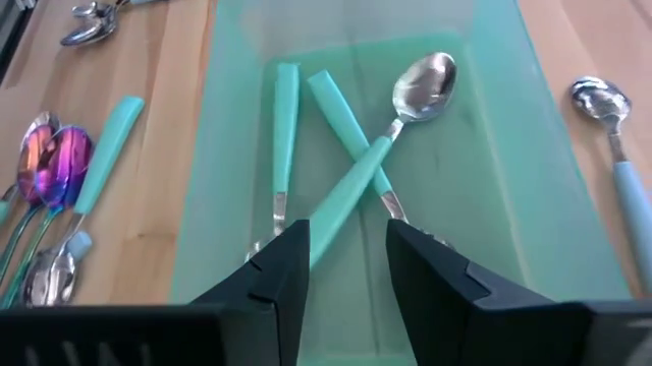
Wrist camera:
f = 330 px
If the wrist turned the camera toward the blue-handled spoon at (x=611, y=143), would it be turning left or right?
Options: left | right
right
Is the blue-handled spoon at (x=611, y=143)'s pixel x-coordinate less than half the image width?
Options: no | yes
no
